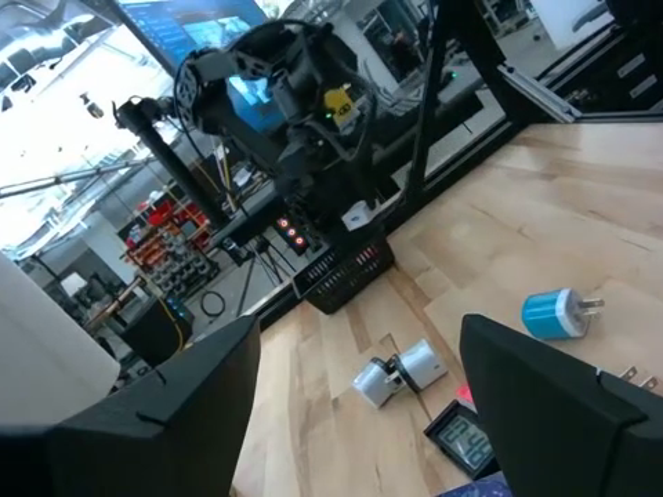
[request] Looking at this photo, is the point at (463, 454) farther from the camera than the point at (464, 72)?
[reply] no
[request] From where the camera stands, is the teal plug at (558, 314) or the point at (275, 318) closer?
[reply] the teal plug at (558, 314)
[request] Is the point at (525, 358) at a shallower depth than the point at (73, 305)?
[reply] yes
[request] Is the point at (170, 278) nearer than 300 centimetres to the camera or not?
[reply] no
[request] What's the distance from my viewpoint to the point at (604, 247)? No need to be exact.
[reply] about 37 centimetres
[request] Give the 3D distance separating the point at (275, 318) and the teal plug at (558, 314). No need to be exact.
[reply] about 54 centimetres
